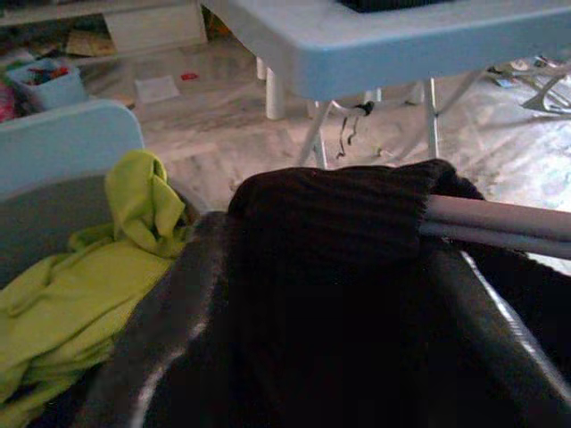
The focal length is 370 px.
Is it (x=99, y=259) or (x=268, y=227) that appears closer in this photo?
(x=268, y=227)

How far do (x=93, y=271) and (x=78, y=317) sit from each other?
84 mm

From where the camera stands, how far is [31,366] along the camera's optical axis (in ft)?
0.919

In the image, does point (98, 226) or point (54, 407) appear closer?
point (54, 407)

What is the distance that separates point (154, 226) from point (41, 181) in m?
0.142

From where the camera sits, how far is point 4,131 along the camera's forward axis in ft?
1.237

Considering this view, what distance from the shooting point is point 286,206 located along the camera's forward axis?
0.083 m

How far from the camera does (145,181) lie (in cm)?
39.2

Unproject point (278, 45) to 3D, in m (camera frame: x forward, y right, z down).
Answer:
(0.313, -0.010, -0.144)

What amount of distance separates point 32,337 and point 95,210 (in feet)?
0.610

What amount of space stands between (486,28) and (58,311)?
0.437 meters

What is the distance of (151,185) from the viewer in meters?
0.393

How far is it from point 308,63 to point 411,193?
23.3 cm

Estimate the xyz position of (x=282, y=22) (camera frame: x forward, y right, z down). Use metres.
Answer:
(0.322, -0.007, -0.168)

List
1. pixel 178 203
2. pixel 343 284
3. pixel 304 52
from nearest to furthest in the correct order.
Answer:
pixel 343 284
pixel 304 52
pixel 178 203

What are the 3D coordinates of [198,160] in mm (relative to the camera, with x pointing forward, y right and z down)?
(1357, -343, -195)

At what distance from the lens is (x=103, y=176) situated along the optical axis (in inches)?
16.43

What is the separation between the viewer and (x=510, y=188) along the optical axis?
1.212 meters

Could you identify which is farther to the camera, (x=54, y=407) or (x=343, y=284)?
(x=54, y=407)

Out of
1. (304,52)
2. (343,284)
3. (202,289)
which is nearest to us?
(202,289)

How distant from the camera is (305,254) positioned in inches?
3.23

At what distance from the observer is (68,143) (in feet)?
1.377

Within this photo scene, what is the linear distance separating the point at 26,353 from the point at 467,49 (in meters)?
0.437
